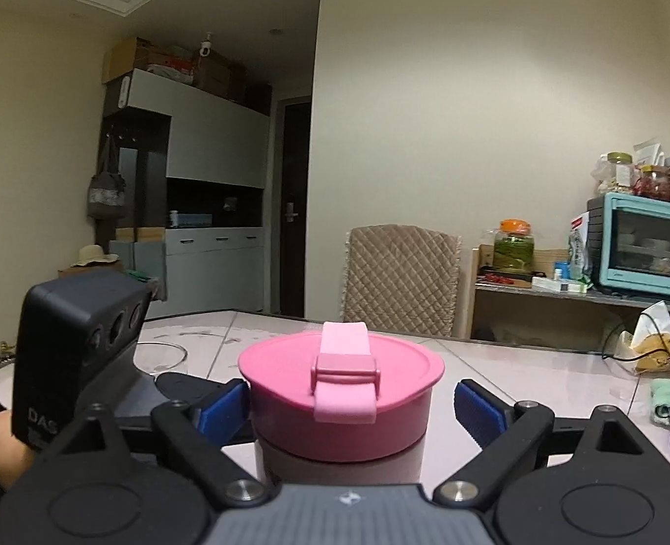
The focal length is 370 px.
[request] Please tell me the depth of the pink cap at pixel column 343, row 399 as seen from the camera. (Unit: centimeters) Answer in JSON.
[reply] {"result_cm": 10.8}
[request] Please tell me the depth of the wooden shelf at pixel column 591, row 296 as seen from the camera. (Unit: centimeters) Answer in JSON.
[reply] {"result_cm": 85.4}
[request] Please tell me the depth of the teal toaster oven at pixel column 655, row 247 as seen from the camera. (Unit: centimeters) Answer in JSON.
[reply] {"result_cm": 82.3}
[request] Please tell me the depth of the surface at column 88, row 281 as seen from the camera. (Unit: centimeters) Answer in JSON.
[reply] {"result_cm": 13.4}
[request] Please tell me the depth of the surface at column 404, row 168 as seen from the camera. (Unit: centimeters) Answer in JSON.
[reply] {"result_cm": 140.3}
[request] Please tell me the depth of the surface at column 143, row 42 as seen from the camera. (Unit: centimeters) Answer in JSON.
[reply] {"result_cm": 185.8}
